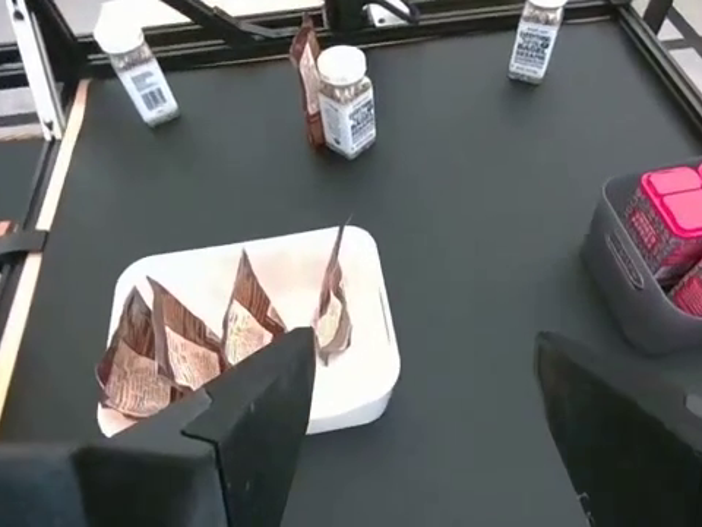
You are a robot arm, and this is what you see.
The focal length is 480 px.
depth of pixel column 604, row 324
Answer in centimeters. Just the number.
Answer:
39.4
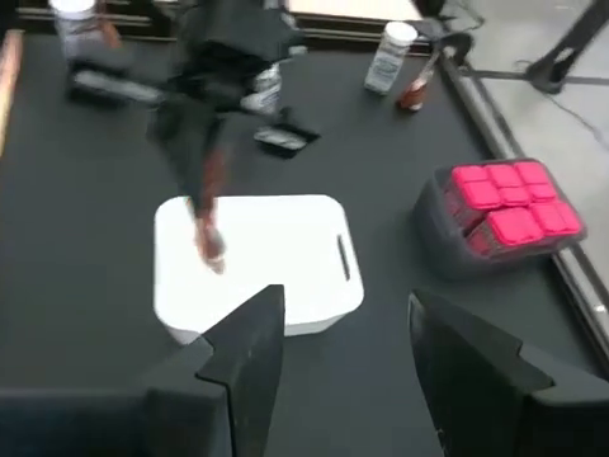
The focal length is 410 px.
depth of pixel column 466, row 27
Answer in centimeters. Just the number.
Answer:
265.6
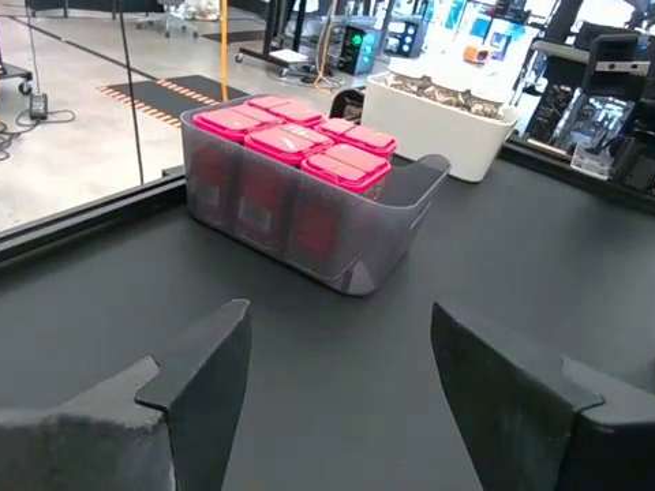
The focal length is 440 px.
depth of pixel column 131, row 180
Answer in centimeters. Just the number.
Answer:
208.1
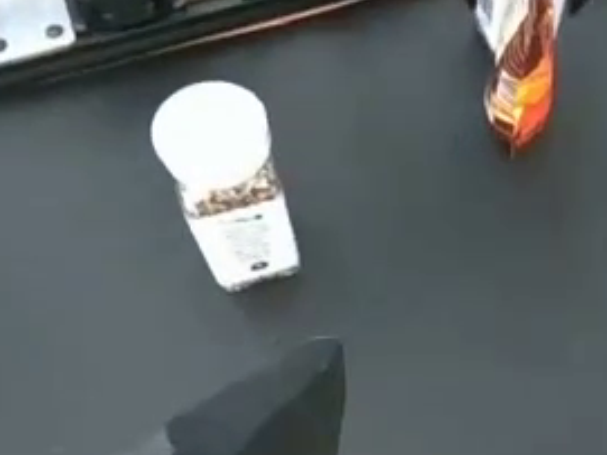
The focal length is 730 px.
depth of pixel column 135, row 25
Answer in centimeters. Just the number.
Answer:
45.8
